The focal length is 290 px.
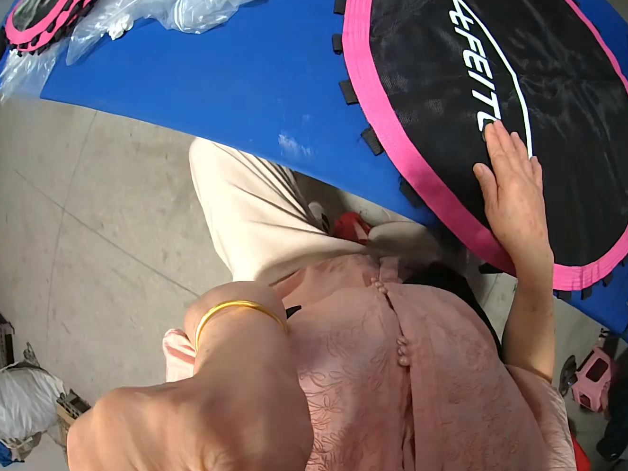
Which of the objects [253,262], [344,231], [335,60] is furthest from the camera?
[344,231]

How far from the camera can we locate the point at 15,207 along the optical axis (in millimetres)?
1397

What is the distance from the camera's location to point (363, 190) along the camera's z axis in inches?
13.90

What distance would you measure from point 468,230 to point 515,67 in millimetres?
282

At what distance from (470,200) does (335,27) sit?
0.297 meters

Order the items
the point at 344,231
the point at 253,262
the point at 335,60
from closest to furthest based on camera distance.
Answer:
the point at 335,60 → the point at 253,262 → the point at 344,231

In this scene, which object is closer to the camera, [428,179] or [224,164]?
[428,179]

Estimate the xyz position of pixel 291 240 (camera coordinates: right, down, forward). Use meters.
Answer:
(-0.036, 0.008, 0.469)

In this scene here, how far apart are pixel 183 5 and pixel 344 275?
1.589 feet

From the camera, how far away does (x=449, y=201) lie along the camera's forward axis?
339 millimetres

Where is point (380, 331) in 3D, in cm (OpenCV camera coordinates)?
(6.2, 8.7, 25.3)

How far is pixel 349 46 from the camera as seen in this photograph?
1.077 feet

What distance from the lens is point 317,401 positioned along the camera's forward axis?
0.190 m

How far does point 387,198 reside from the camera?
0.353m

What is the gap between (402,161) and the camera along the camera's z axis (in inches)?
13.26

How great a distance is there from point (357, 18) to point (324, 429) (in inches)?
18.89

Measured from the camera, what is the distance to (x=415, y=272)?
1.398 ft

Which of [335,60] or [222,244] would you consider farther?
[222,244]

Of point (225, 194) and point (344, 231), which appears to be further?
point (344, 231)

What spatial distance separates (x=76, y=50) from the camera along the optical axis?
321mm

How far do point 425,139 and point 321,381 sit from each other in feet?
0.988

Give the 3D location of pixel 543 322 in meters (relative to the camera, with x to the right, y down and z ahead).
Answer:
(0.300, 0.109, 0.276)

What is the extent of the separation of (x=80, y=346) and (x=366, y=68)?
5.898 feet
